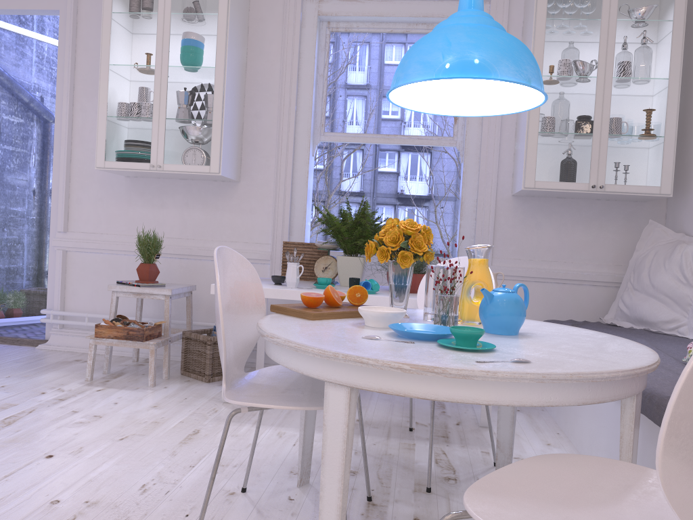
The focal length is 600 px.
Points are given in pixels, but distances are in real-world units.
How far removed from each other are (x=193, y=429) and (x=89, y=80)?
2733mm

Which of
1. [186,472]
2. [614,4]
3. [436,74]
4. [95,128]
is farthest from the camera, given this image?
[95,128]

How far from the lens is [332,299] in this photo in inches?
78.7

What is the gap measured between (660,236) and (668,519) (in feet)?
9.31

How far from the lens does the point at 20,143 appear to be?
492 cm

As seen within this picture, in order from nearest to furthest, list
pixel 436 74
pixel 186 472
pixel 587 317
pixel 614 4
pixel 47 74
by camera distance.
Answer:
pixel 436 74, pixel 186 472, pixel 614 4, pixel 587 317, pixel 47 74

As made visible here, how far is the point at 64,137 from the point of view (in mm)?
4186

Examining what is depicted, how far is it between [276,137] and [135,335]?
1586 millimetres

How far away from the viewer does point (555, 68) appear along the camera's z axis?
134 inches

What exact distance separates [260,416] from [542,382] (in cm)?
106

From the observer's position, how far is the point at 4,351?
4058 millimetres

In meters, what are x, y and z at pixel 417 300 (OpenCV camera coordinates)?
(0.33, 0.19, 2.76)

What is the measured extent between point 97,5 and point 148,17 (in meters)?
0.73

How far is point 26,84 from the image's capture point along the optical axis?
4.93 metres

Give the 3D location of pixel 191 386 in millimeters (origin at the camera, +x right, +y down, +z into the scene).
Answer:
(-883, 721, 3426)

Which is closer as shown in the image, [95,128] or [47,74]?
[95,128]

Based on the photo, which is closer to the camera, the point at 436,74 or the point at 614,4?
the point at 436,74

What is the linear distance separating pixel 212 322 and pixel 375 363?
2988mm

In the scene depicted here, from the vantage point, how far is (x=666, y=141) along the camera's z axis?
3351mm

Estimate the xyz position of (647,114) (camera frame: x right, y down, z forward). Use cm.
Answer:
(168, -82, 336)

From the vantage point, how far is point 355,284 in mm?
2993

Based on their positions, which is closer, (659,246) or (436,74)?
(436,74)

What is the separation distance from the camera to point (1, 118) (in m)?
4.77
